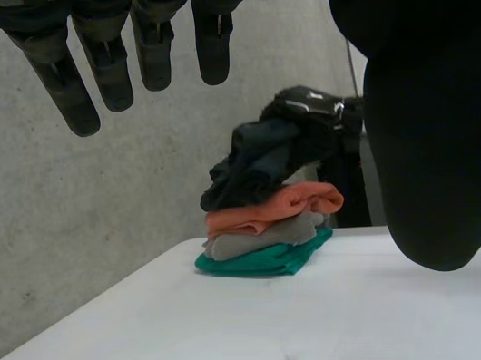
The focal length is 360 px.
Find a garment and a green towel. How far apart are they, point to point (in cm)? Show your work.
Garment: pixel (308, 195), depth ≈ 61.5 cm
Green towel: pixel (278, 260), depth ≈ 59.1 cm
Offset across the image ≈ 12.3 cm
Depth offset = 61.5 − 59.1 = 2.4 cm
Total distance = √(offset across the image² + depth offset²) = √(12.3² + 2.4²) = 12.5 cm
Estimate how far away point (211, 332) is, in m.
0.500
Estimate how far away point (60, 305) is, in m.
0.706
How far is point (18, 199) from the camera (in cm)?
65.8
